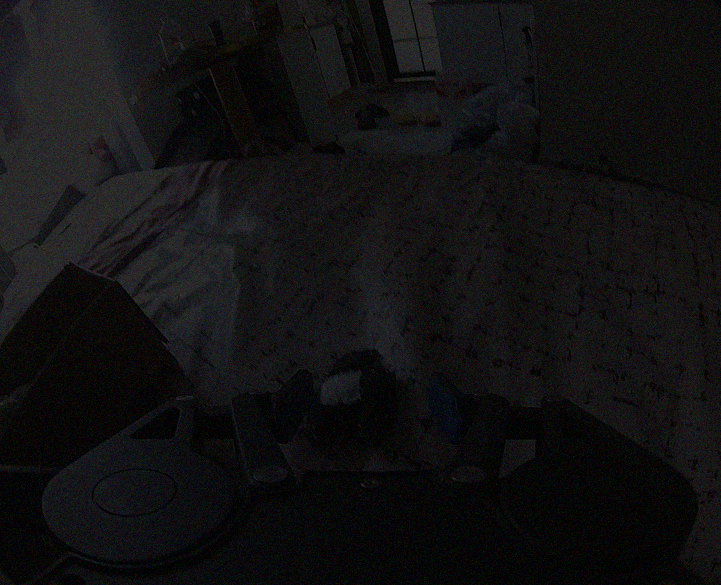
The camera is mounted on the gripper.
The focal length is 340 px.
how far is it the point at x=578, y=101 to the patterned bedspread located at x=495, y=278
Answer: about 109.2 cm
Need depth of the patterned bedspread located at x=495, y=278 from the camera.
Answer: about 22.7 cm
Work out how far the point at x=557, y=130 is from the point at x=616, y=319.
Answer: about 112.3 cm
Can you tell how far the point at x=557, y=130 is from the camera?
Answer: about 96.5 cm
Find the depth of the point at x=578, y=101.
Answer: about 83.8 cm
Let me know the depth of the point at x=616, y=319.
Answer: about 17.9 cm
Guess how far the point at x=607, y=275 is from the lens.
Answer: about 20.4 cm
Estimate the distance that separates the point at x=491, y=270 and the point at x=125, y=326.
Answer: about 26.1 cm
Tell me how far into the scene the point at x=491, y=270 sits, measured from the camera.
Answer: about 23.4 cm
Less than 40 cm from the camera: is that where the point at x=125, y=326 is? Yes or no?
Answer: yes
